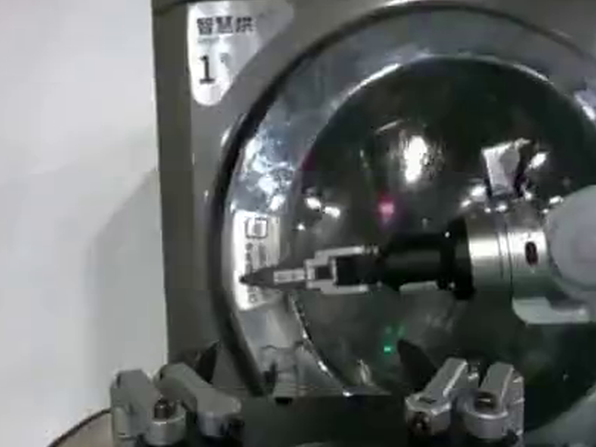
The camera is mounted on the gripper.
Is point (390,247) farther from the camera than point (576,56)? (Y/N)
N.
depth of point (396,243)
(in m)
0.410 m.
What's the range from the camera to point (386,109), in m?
0.605 m.
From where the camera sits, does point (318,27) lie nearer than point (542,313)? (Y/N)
N.
